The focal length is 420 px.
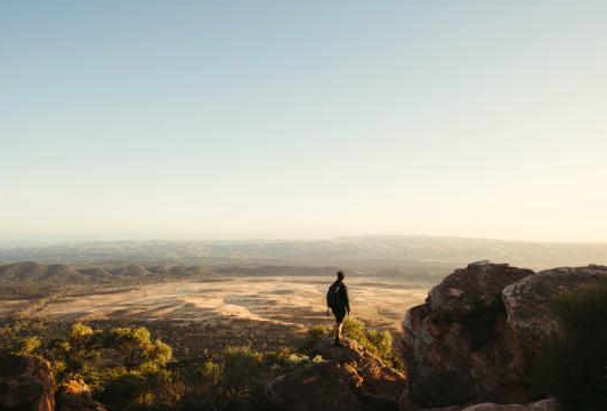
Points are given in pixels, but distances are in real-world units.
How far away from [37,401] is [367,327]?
49162 millimetres

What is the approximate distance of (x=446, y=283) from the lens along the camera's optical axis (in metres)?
12.8

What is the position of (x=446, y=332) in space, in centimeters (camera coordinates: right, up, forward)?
(417, -376, 1230)

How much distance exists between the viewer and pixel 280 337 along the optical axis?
44408mm

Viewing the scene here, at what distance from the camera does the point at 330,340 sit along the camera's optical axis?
56.8ft

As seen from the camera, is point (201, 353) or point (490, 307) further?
point (201, 353)

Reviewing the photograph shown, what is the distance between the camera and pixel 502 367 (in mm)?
10590

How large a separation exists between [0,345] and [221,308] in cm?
3296

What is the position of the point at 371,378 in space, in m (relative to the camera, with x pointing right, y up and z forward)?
(2.09, -5.39, 12.85)

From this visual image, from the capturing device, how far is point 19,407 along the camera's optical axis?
7.93 meters

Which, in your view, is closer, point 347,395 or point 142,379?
point 347,395

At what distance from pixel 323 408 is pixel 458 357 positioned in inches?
162

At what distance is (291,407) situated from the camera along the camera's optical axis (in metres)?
10.6

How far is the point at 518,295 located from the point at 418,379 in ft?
13.9

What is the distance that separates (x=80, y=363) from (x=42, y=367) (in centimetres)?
1055

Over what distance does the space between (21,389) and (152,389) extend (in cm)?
639

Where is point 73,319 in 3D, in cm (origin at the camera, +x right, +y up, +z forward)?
(-3239, -1612, 5735)

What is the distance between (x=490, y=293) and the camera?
12.0 meters

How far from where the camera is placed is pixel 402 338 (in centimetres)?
1392

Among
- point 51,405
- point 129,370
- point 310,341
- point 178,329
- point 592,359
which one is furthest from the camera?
point 178,329

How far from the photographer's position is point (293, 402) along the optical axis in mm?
10645

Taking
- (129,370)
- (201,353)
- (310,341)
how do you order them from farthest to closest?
(201,353) > (310,341) > (129,370)
